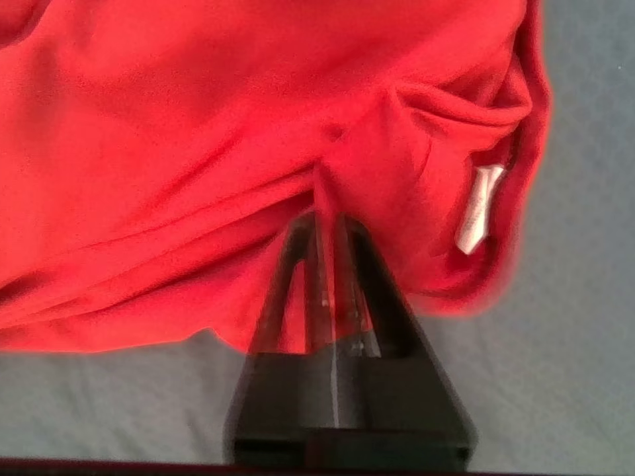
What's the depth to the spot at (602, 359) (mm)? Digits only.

195

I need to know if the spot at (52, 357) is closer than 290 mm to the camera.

Yes

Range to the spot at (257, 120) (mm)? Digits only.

121

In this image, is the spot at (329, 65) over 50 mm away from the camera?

Yes

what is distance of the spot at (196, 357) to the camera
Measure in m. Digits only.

0.174

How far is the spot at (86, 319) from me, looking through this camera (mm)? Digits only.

145

